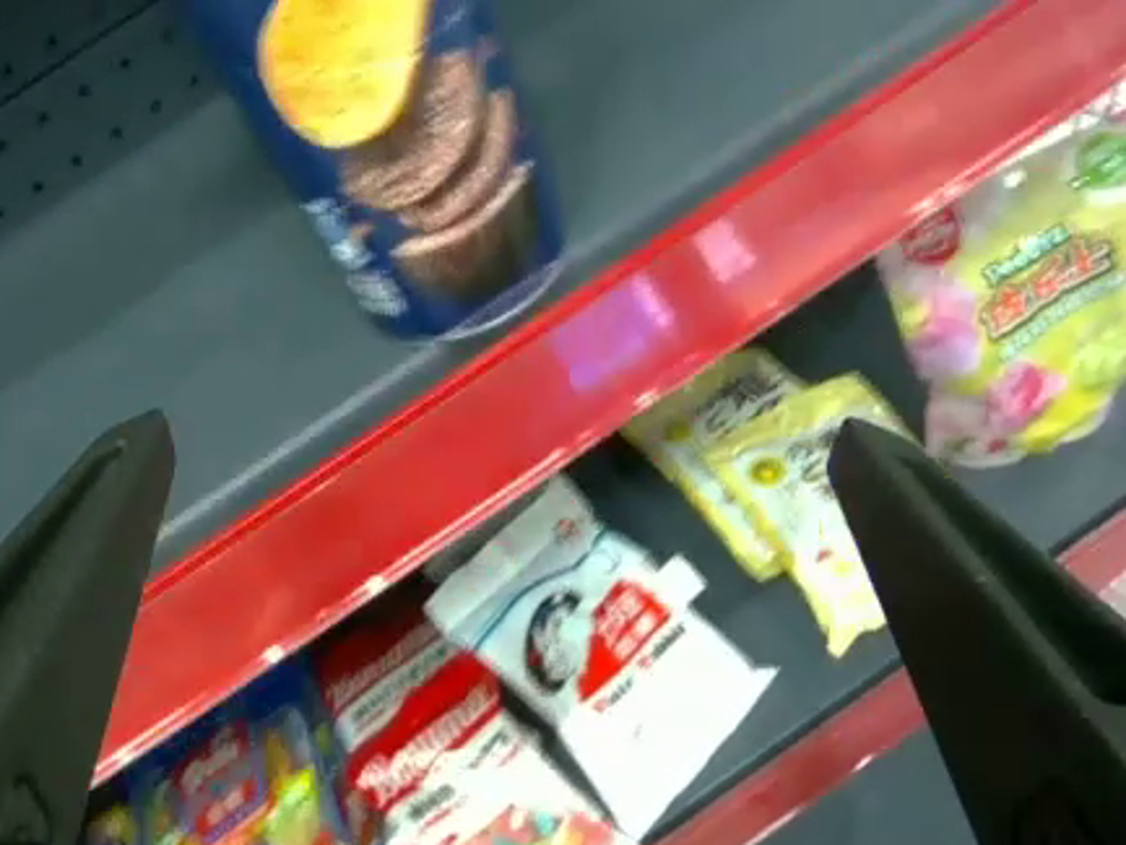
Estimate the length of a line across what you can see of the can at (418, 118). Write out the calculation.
True span ≈ 6.0 cm
Edge pixels: (295, 191), (509, 66)
Span in the image = √((509 − 295)² + (191 − 66)²) = 248 px
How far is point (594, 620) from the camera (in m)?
0.591
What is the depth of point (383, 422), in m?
0.236
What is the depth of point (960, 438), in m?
0.588
